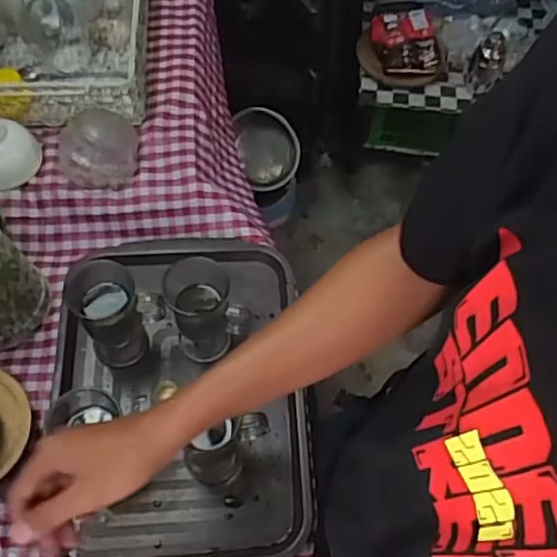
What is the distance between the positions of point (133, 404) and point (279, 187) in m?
0.93

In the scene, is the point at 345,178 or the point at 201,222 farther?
the point at 345,178

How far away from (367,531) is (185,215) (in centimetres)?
60.1

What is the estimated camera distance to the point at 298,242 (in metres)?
1.79

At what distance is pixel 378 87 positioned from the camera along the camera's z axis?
60.71 inches

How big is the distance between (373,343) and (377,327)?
0.045 feet

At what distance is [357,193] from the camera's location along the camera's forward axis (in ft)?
6.36

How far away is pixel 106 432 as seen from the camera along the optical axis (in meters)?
0.46

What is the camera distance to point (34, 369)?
0.81m

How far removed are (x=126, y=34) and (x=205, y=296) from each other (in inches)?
21.37

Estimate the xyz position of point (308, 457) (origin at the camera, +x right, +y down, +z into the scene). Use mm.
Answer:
(37, 216, 756)

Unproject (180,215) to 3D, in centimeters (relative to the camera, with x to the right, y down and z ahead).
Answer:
(-13.9, -9.0, 91.5)

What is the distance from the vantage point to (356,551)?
40.7 centimetres

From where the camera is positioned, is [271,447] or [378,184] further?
[378,184]

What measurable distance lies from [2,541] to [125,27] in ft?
2.59

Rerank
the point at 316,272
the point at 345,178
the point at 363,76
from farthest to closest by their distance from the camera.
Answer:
the point at 345,178 > the point at 316,272 > the point at 363,76

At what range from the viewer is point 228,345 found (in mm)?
825

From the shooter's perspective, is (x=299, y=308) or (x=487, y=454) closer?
(x=487, y=454)

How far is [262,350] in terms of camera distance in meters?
0.47

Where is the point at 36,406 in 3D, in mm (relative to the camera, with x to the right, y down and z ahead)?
(-296, 157, 785)

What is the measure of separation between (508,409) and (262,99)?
1.37 m

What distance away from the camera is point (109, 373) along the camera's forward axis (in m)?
0.83

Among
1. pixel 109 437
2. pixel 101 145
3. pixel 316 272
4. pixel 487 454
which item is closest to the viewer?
pixel 487 454
